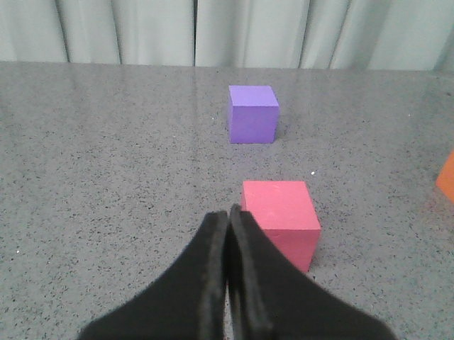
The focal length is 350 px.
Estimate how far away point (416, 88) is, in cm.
65.4
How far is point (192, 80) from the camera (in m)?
0.641
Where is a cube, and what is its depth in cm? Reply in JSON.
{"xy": [252, 105], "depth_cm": 44.8}
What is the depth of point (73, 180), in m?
0.406
